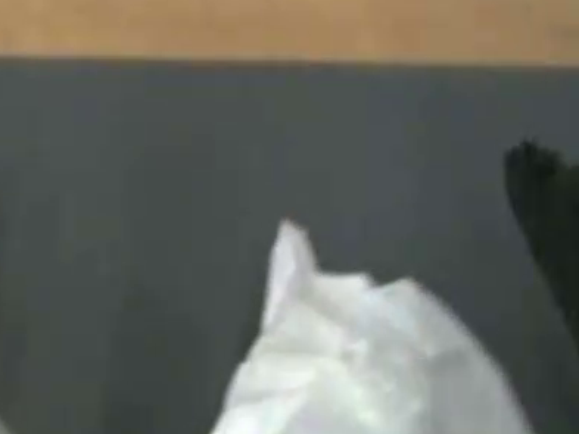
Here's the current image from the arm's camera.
The distance separating the surface at (544, 24) and the surface at (86, 344) is roughly 19.2 cm.
How much farther the surface at (99, 127) is than the surface at (554, 355) from the camera: 3.5 cm.
Looking at the surface at (86, 344) and the surface at (544, 24), the camera sits closer to the surface at (86, 344).
The distance between the lens and the surface at (373, 77) is 25.3 cm.
The picture puts the surface at (380, 433) at a depth of 14.0 cm.
The surface at (59, 272) is at a depth of 20.3 cm.
The surface at (554, 355) lies at a distance from the surface at (59, 272) of about 13.2 cm.
